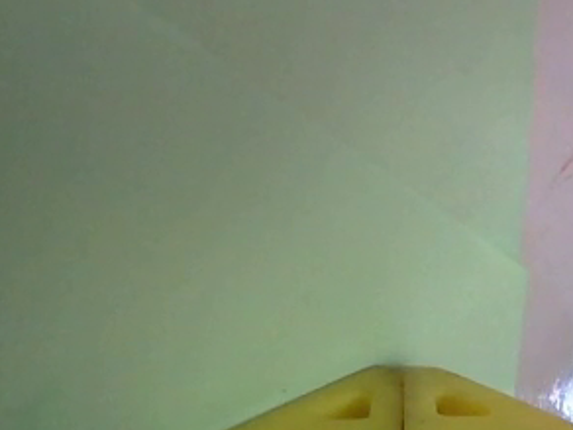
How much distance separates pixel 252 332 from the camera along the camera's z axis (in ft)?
0.251

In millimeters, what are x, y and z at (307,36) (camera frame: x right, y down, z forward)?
(2, -16, 66)

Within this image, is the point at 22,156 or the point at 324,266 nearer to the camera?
the point at 22,156

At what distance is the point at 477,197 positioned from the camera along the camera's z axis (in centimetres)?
9.6

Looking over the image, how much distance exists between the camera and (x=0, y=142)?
52 millimetres

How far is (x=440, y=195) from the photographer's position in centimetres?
9.0

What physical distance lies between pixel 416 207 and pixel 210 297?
0.028 metres

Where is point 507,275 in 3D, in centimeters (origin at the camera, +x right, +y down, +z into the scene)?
(3.2, 0.9, 11.0)

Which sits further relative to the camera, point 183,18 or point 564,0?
point 564,0

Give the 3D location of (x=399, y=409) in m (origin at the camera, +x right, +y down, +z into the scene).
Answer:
(0.012, 0.020, 0.081)

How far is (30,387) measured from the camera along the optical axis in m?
0.062

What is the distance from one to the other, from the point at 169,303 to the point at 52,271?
1.2 centimetres

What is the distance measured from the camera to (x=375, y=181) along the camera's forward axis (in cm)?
8.1

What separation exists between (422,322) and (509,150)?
0.081 ft

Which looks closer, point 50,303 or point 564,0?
point 50,303

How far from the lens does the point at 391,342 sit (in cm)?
9.4

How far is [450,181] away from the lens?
0.296 feet

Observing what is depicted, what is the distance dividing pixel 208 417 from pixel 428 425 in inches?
0.83

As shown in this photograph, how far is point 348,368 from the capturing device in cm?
9.0

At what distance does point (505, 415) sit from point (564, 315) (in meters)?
0.058
